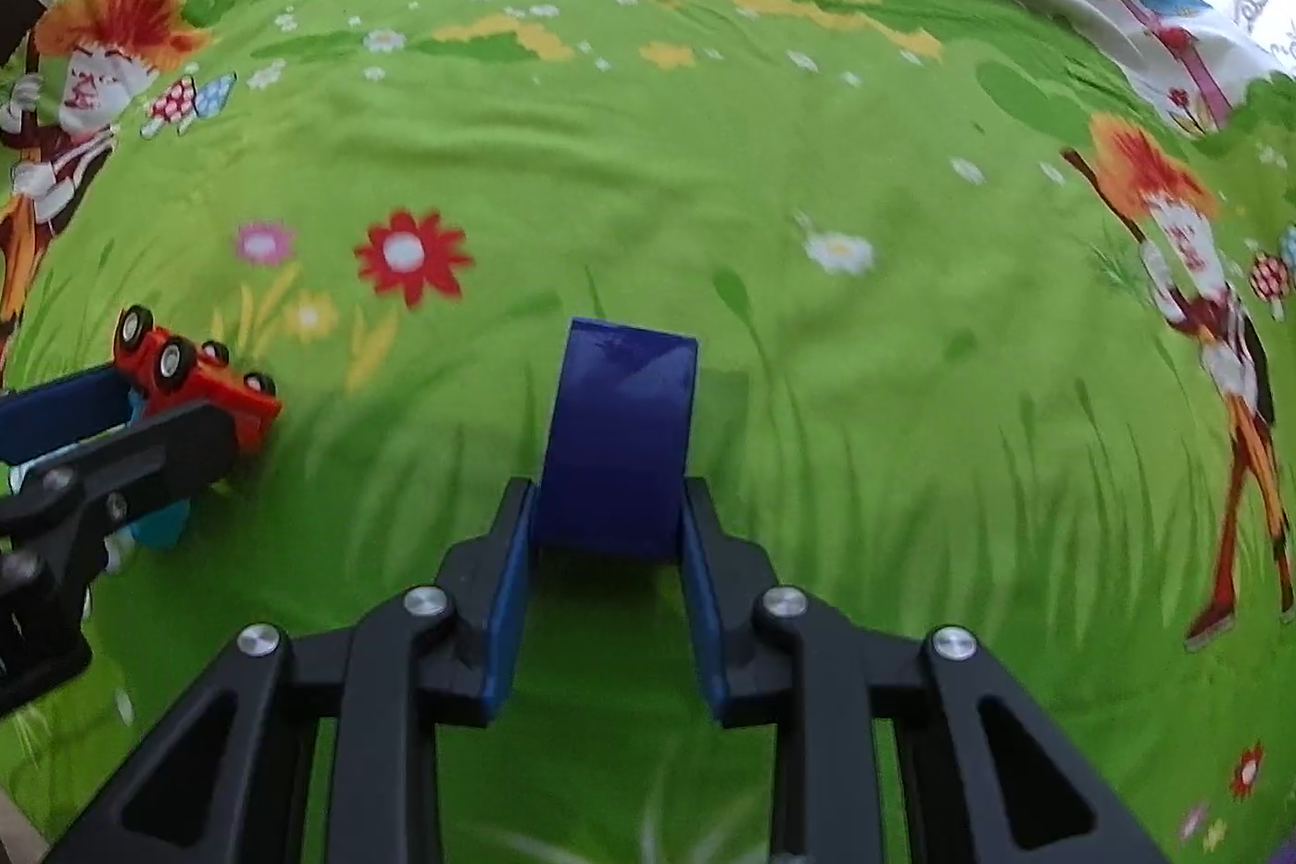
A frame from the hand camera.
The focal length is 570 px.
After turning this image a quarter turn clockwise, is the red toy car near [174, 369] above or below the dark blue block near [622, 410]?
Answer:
above
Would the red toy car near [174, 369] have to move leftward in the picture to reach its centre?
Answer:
no
